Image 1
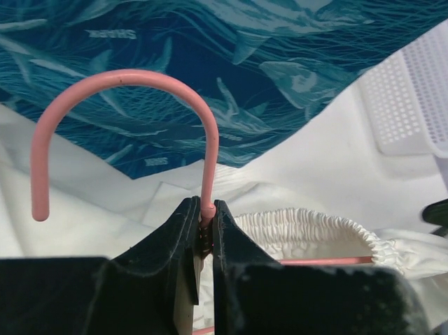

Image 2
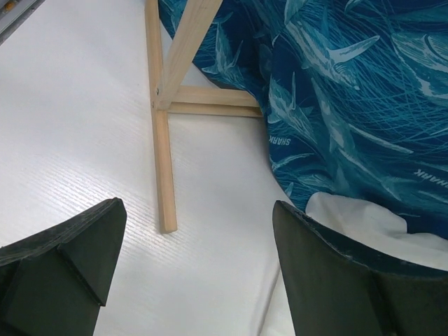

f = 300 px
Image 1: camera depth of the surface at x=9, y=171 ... 27 cm
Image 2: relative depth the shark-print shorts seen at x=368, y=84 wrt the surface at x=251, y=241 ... -12 cm
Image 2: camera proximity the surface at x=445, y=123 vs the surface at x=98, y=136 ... the surface at x=445, y=123
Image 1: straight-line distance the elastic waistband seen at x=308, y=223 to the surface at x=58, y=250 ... 22 cm
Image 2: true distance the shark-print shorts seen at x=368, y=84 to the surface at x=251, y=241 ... 20 cm
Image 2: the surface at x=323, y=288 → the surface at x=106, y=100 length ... 30 cm
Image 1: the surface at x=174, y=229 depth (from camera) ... 10 cm
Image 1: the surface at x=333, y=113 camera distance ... 55 cm
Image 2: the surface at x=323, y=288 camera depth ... 8 cm
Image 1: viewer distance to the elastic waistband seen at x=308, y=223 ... 20 cm
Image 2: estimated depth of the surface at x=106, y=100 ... 32 cm
